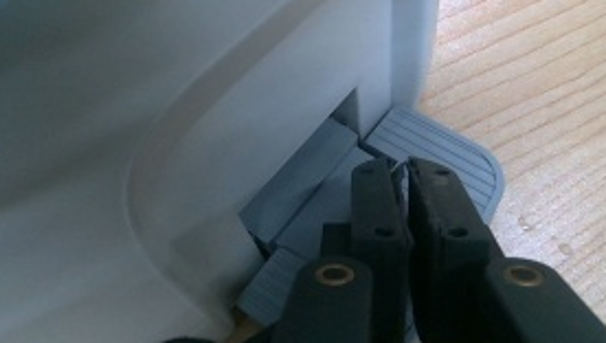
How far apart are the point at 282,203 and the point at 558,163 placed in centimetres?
8.3

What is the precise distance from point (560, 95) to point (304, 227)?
9.8cm

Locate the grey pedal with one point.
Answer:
(440, 155)

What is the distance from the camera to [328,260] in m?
0.074

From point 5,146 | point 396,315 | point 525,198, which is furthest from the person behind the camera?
point 525,198

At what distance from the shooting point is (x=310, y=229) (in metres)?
0.100

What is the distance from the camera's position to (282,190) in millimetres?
103

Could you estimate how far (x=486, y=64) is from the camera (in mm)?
154

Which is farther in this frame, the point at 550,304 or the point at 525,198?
the point at 525,198

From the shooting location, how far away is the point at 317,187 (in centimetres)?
10.5

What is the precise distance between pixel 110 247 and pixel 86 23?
0.033 metres

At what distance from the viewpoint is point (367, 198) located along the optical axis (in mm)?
87

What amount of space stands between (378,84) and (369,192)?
4.0cm

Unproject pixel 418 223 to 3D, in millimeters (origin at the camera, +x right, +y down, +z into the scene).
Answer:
(21, 9, 85)

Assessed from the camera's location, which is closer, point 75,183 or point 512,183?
point 75,183

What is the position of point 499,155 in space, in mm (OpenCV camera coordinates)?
(58, -5, 135)

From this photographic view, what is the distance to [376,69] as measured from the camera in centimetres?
11.2

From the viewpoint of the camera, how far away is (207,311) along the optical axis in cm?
9.9
